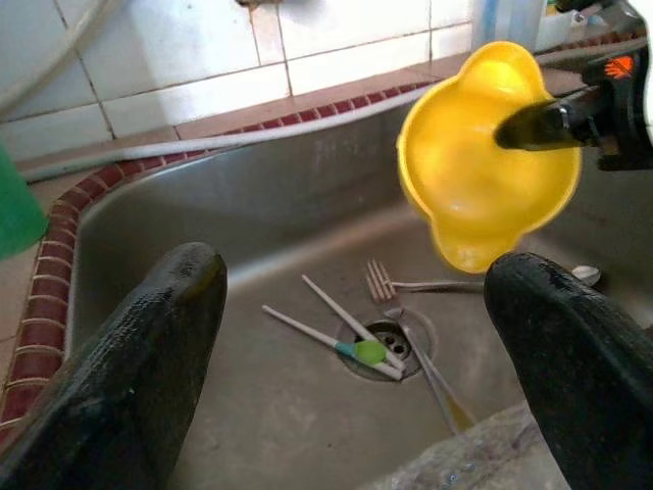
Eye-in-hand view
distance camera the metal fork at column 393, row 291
Approximately 41.2 cm.
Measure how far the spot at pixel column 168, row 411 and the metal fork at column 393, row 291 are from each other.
Best guess: 35.6 cm.
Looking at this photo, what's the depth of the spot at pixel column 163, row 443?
It's roughly 6.8 cm from the lens.
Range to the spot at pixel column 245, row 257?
About 43.2 cm.
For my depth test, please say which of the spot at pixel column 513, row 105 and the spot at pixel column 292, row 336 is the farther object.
The spot at pixel column 292, row 336 lies farther out.
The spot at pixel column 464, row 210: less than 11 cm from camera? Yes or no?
no
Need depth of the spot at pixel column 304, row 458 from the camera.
I'd say 29.1 cm.
